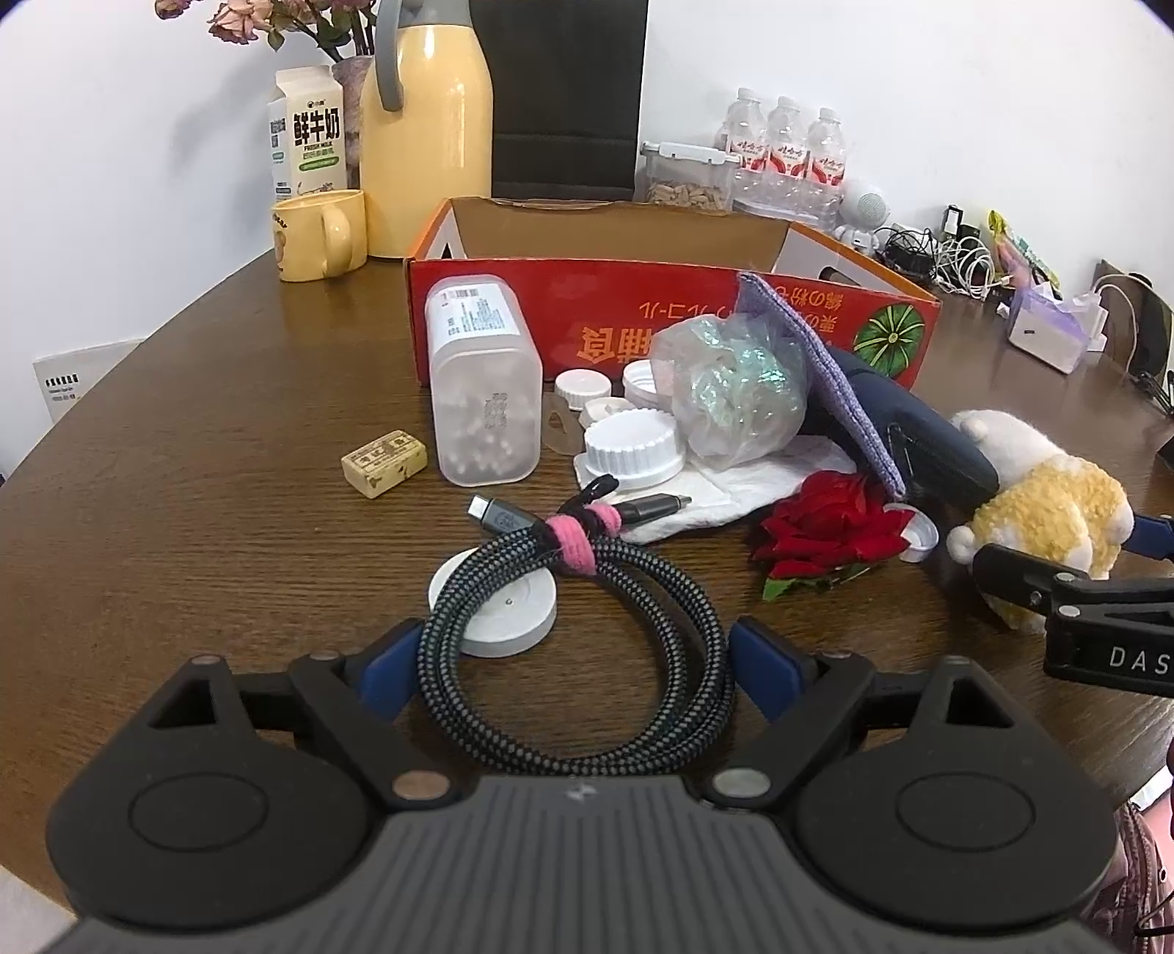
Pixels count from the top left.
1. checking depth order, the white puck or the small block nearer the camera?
white puck
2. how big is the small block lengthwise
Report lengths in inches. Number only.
1.4
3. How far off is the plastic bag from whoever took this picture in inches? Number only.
7.5
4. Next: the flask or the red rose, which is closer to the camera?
red rose
